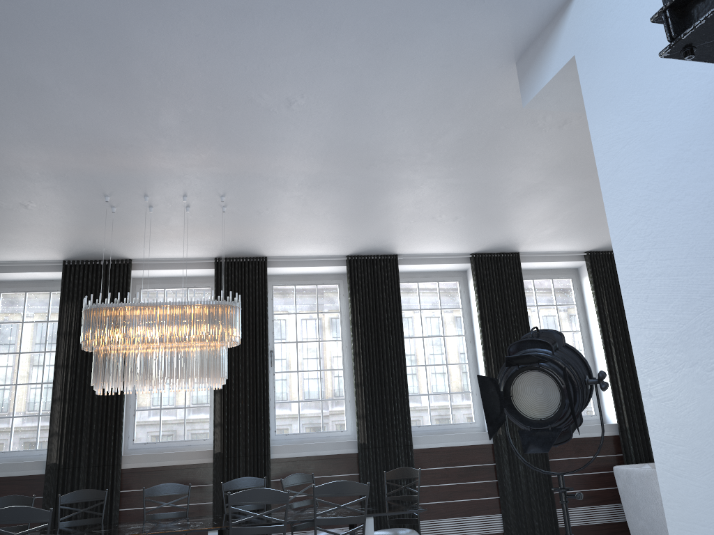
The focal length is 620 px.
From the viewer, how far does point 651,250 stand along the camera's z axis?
257 centimetres

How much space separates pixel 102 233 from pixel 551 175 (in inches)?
169

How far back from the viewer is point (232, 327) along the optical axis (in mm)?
5047

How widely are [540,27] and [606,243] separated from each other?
476 centimetres

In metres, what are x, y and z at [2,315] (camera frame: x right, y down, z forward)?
(-4.01, 0.83, 6.99)

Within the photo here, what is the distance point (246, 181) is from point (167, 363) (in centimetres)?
159

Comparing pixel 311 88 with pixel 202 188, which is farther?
pixel 202 188

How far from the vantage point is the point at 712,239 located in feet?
7.43

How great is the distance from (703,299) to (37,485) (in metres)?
6.36

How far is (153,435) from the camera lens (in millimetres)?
6829

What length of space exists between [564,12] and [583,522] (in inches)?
229

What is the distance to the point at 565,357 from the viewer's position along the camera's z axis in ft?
6.85

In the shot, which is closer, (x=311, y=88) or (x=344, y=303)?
(x=311, y=88)

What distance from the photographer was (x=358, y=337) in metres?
7.06

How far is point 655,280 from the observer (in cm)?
254

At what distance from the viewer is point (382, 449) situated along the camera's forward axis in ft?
22.2

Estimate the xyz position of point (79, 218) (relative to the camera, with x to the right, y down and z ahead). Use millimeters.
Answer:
(-2547, -224, 5665)

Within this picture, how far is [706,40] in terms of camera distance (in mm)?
1179

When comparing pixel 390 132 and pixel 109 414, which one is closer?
pixel 390 132

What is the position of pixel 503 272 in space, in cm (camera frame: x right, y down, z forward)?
(178, 37, 754)

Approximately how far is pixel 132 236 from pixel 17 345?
6.84 feet

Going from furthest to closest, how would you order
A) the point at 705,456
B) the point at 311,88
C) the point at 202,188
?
the point at 202,188 > the point at 311,88 > the point at 705,456

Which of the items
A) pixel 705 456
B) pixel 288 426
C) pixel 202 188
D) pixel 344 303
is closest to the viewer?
pixel 705 456
